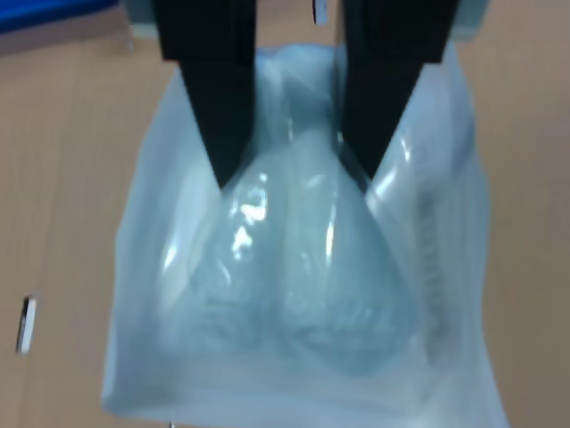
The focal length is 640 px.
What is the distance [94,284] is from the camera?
0.32m

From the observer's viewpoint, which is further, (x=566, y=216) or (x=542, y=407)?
(x=566, y=216)

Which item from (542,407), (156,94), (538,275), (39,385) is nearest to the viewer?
(542,407)

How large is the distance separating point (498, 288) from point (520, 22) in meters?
0.15

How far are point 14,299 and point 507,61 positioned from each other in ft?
0.91

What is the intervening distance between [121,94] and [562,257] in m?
0.26

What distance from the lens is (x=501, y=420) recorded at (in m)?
0.25

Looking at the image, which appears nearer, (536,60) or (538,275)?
(538,275)

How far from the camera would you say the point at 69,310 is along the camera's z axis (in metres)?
0.32

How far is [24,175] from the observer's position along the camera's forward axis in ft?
1.22

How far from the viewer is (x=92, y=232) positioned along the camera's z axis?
1.111 feet

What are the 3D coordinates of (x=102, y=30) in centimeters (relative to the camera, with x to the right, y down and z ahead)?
(-11.7, -11.8, 41.4)

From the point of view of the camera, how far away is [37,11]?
0.42 meters

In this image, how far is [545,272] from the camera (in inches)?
10.71

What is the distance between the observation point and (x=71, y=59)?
16.07 inches

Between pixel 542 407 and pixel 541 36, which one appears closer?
pixel 542 407

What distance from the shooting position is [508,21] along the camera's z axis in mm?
340

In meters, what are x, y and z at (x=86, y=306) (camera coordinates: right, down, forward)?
(-0.098, 0.046, 0.318)

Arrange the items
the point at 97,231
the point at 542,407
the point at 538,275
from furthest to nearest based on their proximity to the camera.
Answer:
the point at 97,231, the point at 538,275, the point at 542,407

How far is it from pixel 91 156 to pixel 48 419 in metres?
0.15

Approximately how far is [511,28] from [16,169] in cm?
28.4

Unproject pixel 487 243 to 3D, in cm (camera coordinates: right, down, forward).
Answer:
(8.6, 1.3, 27.8)

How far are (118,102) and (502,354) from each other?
0.25 m
